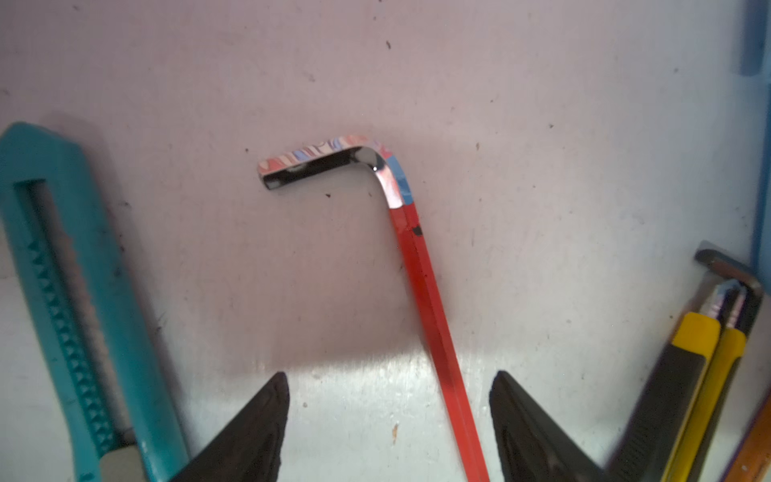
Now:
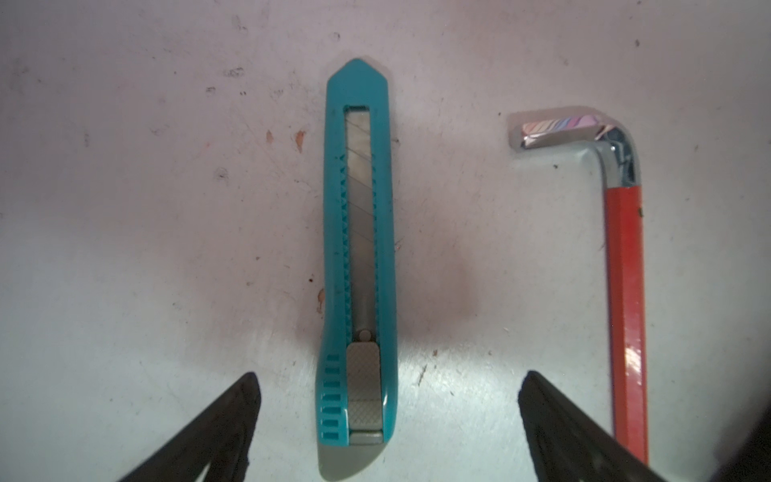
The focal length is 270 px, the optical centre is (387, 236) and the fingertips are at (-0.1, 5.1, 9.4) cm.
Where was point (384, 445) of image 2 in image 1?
out of view
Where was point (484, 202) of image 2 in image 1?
[255, 250]
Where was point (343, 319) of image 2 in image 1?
[87, 432]
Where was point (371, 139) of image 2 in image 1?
[62, 215]
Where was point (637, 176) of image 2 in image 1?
[412, 191]
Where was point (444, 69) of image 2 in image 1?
[163, 110]
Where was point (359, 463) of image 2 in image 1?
out of view
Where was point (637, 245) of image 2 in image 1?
[426, 263]
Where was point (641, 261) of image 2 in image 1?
[434, 277]
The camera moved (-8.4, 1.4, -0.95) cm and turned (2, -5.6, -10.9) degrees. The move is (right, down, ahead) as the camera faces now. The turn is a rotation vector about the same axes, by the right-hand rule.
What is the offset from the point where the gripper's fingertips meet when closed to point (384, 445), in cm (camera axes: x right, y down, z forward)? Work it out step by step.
Match in image 1: out of view, so can't triangulate
Depth ~ 11.3 cm
Right of the camera ~ -0.2 cm
Down from the camera ~ 8.2 cm
From the fingertips = (right, down, depth) - fingertips = (-0.2, 8.2, 11.3) - (-0.1, 5.1, 9.4) = (-0.1, 3.1, 1.9) cm
Between the fingers? no
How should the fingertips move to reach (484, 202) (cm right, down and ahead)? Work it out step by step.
Match in image 1: (255, 250)
Lens distortion: small
With the camera's turn undone = (255, 250) rotated by (-2, 5.6, 10.9) degrees = (285, 237)
Shift in x = 285 - 484 = -199 px
Pixels from centre = 285 - 387 = -102 px
Depth = (focal length * move right - pixels from centre * move ahead) / shift = (270 * (-8.4) - (-102) * (-0.95)) / (-199) = (-2268 - 96.9) / (-199) = -2364.9 / (-199) = 11.9 cm
Right of the camera = (x - centre x) * depth / focal length = (484 - 387) * 11.9 / 270 = 4.3 cm
Down from the camera = (y - centre y) * depth / focal length = (202 - 236) * 11.9 / 270 = -1.5 cm
From the fingertips = (right, down, depth) - fingertips = (4.3, -1.5, 11.9) - (-0.1, 5.1, 9.4) = (4.4, -6.6, 2.5) cm
Between the fingers? no
